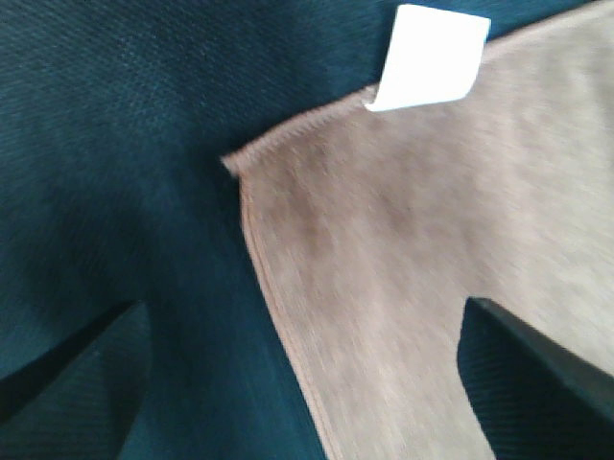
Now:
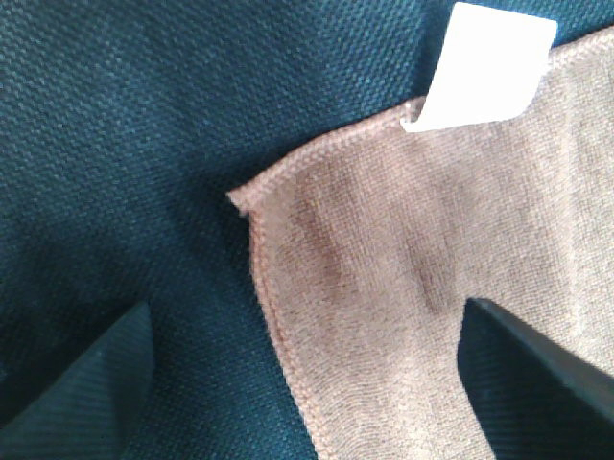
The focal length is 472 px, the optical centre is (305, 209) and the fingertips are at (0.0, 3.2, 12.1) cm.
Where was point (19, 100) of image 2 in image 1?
[51, 86]
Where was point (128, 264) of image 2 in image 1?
[140, 222]
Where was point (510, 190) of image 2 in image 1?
[459, 160]
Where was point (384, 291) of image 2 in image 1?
[354, 246]
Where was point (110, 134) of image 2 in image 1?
[125, 114]
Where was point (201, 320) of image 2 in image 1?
[202, 272]
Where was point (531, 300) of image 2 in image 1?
[480, 254]
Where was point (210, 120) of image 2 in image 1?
[206, 102]
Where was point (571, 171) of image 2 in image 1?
[511, 144]
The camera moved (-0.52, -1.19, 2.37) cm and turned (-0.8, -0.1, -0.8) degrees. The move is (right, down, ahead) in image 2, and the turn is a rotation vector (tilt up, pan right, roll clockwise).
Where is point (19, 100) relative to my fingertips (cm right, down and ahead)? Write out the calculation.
Same point in image 1: (51, 86)
Lens distortion: small
Corrected for the turn = (51, 86) rotated by (0.8, 0.1, 0.8) degrees = (53, 76)
Parallax in x = 53 − 19 = 34 px
Pixels from centre = 53 − 305 = -252 px
Depth = (focal length × move right − pixels from centre × move ahead) ÷ parallax = (472 × (-0.52) − (-252) × 2.37) ÷ 34 = (-245.44 − (-597.24)) ÷ 34 = 351.8 ÷ 34 = 10.3 cm
Right of the camera = (x − centre x) × depth ÷ focal length = (19 − 305) × 10.3 ÷ 472 = -6.2 cm
Down from the camera = (y − centre y) × depth ÷ focal length = (100 − 209) × 10.3 ÷ 472 = -2.4 cm
Offset = (right, down, depth) − fingertips = (-6.2, -2.4, 10.3) − (0.0, 3.2, 12.1) = (-6.2, -5.6, -1.8) cm
Would the fingertips close on that exact spot? no
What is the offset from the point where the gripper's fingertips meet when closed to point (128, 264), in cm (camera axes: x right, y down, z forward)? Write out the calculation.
Same point in image 1: (140, 222)
Lens distortion: small
Corrected for the turn = (140, 222) rotated by (0.8, 0.1, 0.8) degrees = (141, 213)
Parallax in y = 213 − 264 = -51 px
Pixels from centre = 213 − 209 = 4 px
Depth = (focal length × move down − pixels from centre × move ahead) ÷ parallax = (472 × (-1.19) − 4 × 2.37) ÷ (-51) = (-561.68 − 9.48) ÷ (-51) = -571.16 ÷ (-51) = 11.2 cm
Right of the camera = (x − centre x) × depth ÷ focal length = (128 − 305) × 11.2 ÷ 472 = -4.2 cm
Down from the camera = (y − centre y) × depth ÷ focal length = (264 − 209) × 11.2 ÷ 472 = 1.3 cm
Offset = (right, down, depth) − fingertips = (-4.2, 1.3, 11.2) − (0.0, 3.2, 12.1) = (-4.2, -1.9, -0.9) cm
Would the fingertips close on that exact spot? no
